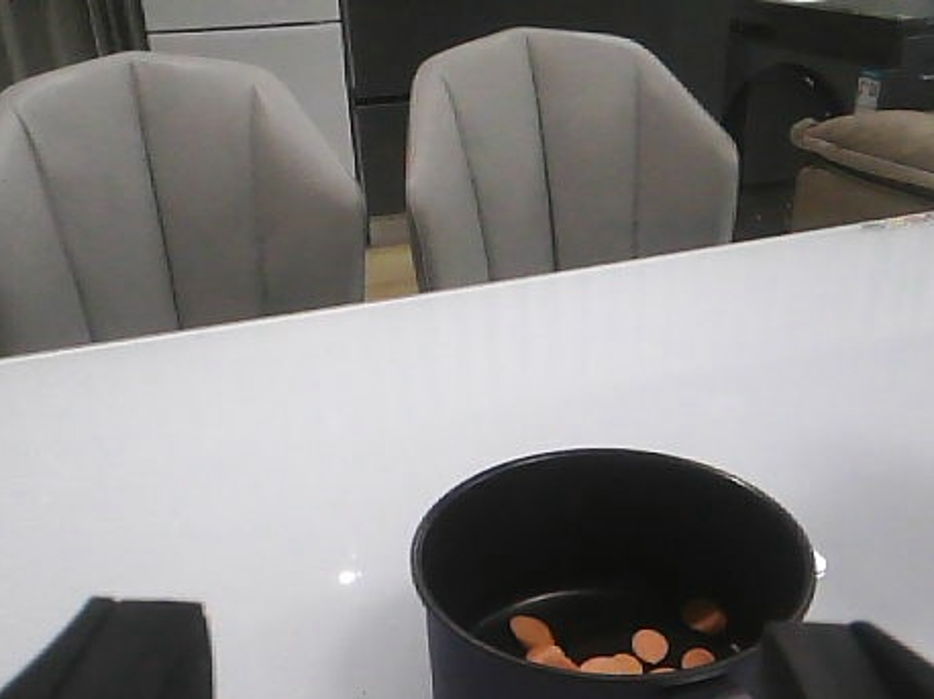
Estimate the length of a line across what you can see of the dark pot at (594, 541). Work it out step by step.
Physical size ≈ 14.5 cm
Edge pixels: (413, 547), (737, 685)
Size in the image = sqrt((737 - 413)^2 + (685 - 547)^2) = 352 px
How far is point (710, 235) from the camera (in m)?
1.362
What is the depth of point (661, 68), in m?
1.356
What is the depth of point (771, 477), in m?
0.642
